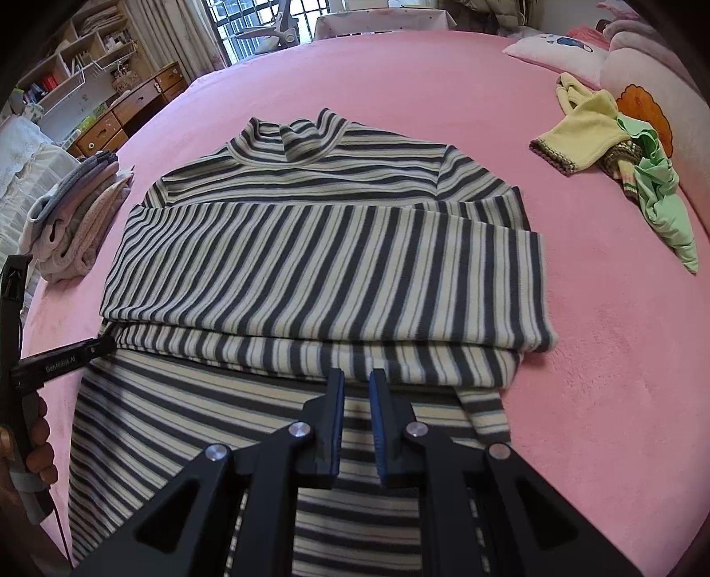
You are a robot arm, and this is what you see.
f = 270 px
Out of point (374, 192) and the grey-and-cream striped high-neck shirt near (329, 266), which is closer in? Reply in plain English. That would be the grey-and-cream striped high-neck shirt near (329, 266).
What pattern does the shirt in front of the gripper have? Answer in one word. Striped
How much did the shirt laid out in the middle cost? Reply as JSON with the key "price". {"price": "can't tell from the photo"}
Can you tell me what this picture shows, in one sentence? A partly folded striped high-neck shirt lies on a pink bed-like surface in front of a black gripper, with other clothes on either side and furniture in the background.
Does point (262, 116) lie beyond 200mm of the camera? Yep.
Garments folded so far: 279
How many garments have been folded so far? So far, 279 garments have been folded.
